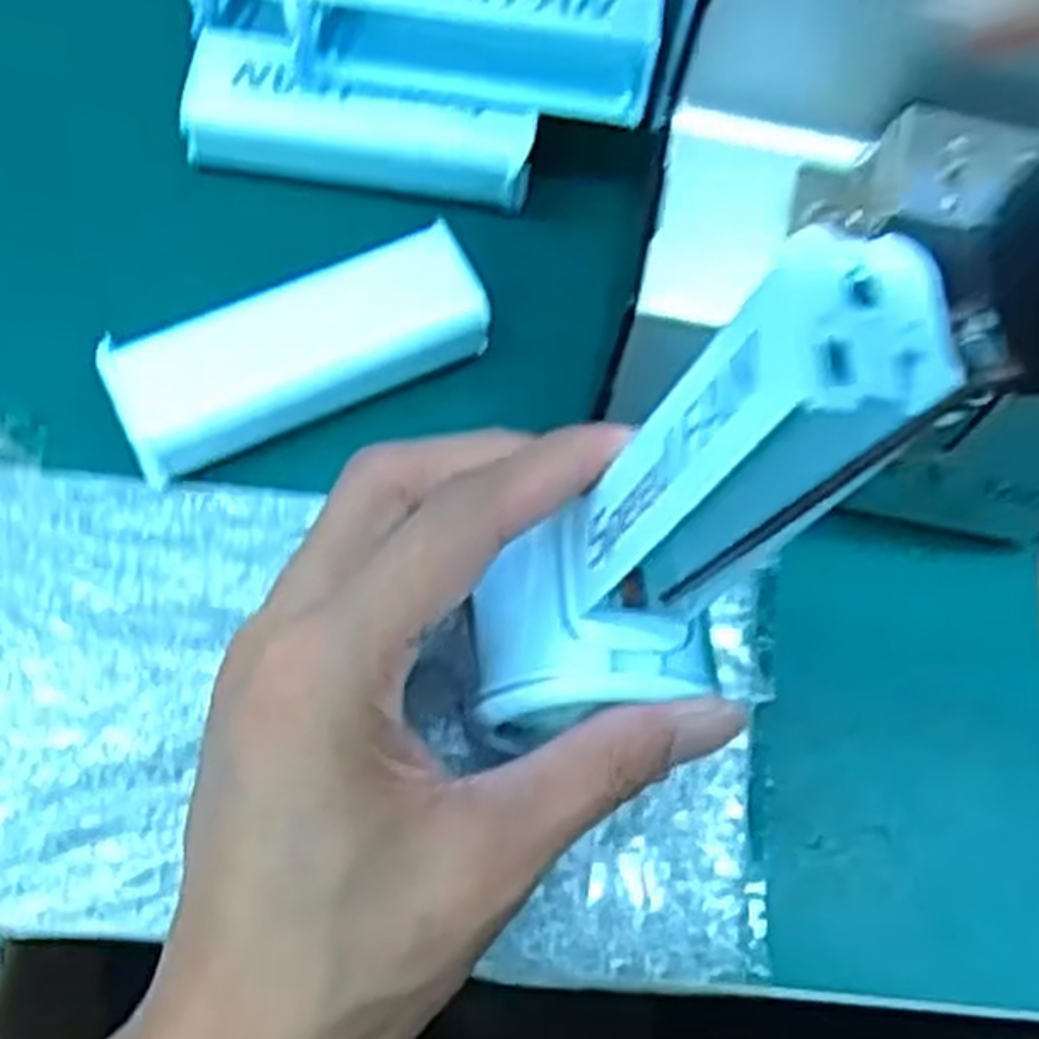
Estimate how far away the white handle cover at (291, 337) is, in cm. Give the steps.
Endpoints: (117, 418), (476, 271)
Real size ~ 10.6 cm
Size in pixels = sqrt((476 - 117)**2 + (418 - 271)**2) = 388 px
Focal length ~ 1220 px
Distance from the camera = focal length * real size / size in pixels = 1220 * 10.6 / 388 = 33.3 cm
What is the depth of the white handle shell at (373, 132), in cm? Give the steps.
Endpoints: (182, 95), (534, 145)
Real size ~ 10.5 cm
Size in pixels = sqrt((534 - 182)**2 + (145 - 95)**2) = 356 px
Distance from the camera = focal length * real size / size in pixels = 1220 * 10.5 / 356 = 36.0 cm
